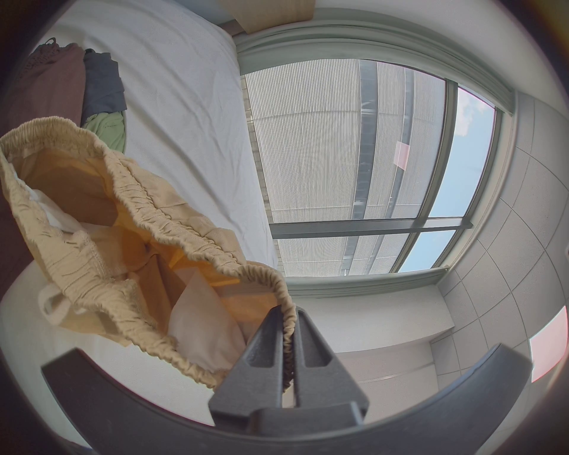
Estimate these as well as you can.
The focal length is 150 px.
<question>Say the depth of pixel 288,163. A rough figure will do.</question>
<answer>1.15 m</answer>
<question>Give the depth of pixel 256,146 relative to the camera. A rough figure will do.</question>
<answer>1.08 m</answer>
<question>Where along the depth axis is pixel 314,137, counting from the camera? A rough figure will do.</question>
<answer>1.01 m</answer>
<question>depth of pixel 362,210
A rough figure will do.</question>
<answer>1.37 m</answer>
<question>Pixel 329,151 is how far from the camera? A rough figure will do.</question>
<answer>1.07 m</answer>
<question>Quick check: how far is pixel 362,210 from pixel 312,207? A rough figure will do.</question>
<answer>0.49 m</answer>
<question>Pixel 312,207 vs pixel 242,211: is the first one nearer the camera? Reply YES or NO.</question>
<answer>NO</answer>
